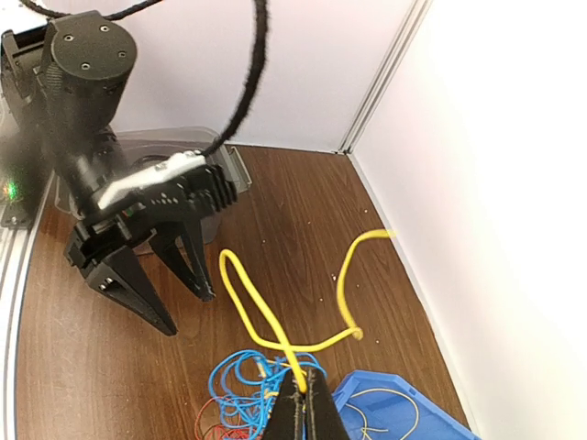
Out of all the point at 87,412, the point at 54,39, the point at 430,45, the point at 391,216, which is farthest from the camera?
the point at 391,216

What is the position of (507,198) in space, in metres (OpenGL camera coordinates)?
(0.352, 0.033, -0.440)

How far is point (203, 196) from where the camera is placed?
0.510 feet

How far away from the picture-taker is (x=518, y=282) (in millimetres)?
413

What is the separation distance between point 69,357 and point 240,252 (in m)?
0.325

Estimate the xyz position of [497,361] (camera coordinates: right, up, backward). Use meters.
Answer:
(0.350, -0.252, -0.427)

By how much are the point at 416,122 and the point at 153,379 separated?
0.687m

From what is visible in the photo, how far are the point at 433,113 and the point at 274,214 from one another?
394mm

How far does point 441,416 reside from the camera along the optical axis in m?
0.315

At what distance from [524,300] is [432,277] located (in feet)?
0.702

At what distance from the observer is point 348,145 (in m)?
0.867

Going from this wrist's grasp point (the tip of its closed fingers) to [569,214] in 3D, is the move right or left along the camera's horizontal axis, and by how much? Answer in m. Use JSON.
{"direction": "right", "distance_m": 0.397}

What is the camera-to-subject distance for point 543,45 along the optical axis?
0.341m

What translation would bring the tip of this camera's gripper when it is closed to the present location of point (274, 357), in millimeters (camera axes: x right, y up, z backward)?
(-35, -146, -327)

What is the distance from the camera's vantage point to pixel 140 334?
375 mm

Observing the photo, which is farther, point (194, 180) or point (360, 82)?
point (360, 82)

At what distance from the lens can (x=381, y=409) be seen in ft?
1.241

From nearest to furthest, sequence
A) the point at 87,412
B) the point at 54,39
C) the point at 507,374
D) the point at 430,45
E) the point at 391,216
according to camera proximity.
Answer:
the point at 54,39, the point at 87,412, the point at 507,374, the point at 430,45, the point at 391,216

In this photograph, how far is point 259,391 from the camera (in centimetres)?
37.8

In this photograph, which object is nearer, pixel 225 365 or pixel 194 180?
pixel 194 180

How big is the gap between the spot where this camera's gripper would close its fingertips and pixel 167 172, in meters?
0.118

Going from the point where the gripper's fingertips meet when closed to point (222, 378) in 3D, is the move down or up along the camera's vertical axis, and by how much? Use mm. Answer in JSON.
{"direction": "down", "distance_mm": 163}

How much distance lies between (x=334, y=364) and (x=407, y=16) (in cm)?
73.9

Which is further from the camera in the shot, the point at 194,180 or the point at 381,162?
the point at 381,162

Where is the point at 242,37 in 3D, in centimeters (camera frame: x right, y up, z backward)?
(-11.4, 37.2, -56.1)

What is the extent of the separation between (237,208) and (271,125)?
285 millimetres

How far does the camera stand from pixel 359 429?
38.0cm
